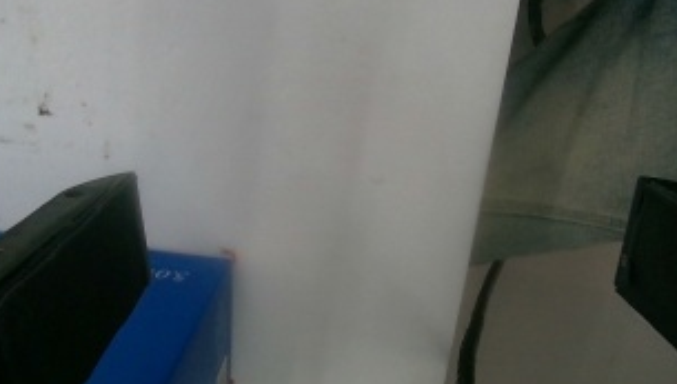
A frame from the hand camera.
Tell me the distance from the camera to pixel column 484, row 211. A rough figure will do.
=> Approximately 405 mm.
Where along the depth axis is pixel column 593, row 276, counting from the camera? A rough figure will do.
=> Approximately 978 mm.
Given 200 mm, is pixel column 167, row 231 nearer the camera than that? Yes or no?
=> No.
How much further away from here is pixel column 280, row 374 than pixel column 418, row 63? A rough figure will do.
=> Approximately 66 mm.
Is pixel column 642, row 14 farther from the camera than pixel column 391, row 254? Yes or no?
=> Yes.
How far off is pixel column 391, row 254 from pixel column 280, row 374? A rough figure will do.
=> Approximately 112 mm.
